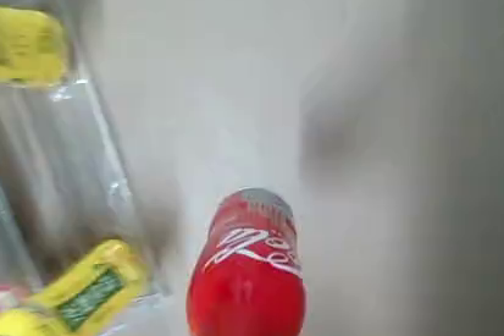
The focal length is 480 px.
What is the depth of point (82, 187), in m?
0.47
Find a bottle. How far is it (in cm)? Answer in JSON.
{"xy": [243, 287], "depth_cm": 18.2}
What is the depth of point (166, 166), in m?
0.45
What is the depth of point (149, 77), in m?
0.43
